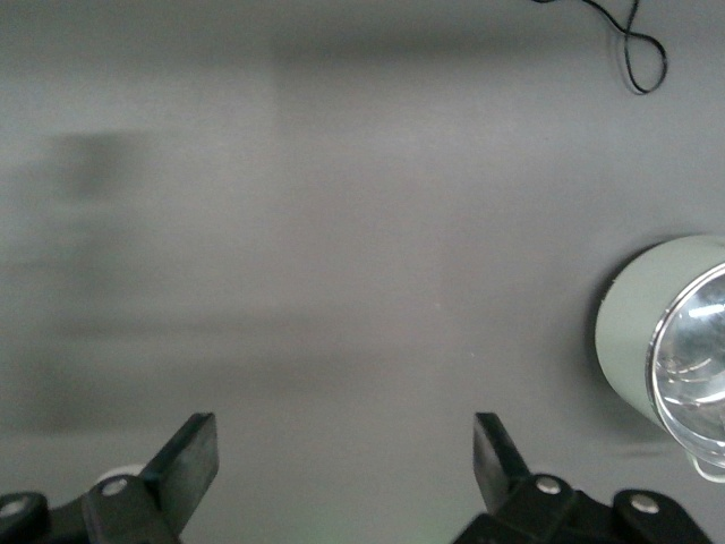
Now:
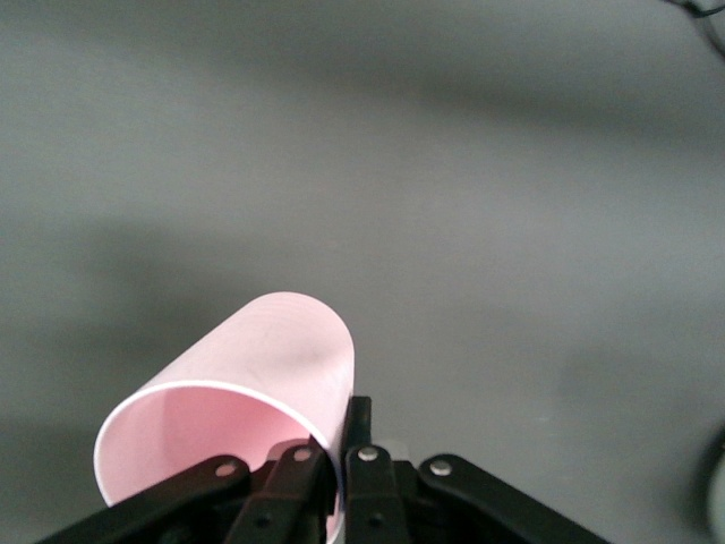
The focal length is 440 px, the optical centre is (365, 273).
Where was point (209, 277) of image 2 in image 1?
[141, 233]
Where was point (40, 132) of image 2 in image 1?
[1, 147]
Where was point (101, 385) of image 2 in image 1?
[81, 334]
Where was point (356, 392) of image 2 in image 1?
[273, 307]
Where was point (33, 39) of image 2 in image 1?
out of view
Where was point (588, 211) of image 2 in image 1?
[421, 123]
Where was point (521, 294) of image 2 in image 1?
[385, 201]
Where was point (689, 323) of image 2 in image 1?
[536, 201]
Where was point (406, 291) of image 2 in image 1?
[292, 217]
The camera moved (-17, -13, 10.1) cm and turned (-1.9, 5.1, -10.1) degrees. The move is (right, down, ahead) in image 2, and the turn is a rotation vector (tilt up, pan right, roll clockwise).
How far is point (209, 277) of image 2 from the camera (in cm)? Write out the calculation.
In image 1: (141, 233)
Lens distortion: small
Without the rotation = (141, 233) rotated by (1.9, -5.1, 10.1) degrees = (101, 171)
Disparity in x = 101 - 209 = -108 px
Pixels from centre = 101 - 365 = -264 px
Depth = (focal length * move right - pixels from centre * move ahead) / disparity = (440 * (-17) - (-264) * 10.1) / (-108) = (-7480 - (-2666.4)) / (-108) = -4813.6 / (-108) = 44.6 cm
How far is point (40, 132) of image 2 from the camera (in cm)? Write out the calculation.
In image 1: (1, 147)
Lens distortion: small
Without the rotation = (1, 147) rotated by (1.9, -5.1, 10.1) degrees = (-43, 48)
Disparity in y = 48 - 132 = -84 px
Pixels from centre = 48 - 273 = -225 px
Depth = (focal length * move down - pixels from centre * move ahead) / disparity = (440 * (-13) - (-225) * 10.1) / (-84) = (-5720 - (-2272.5)) / (-84) = -3447.5 / (-84) = 41.0 cm
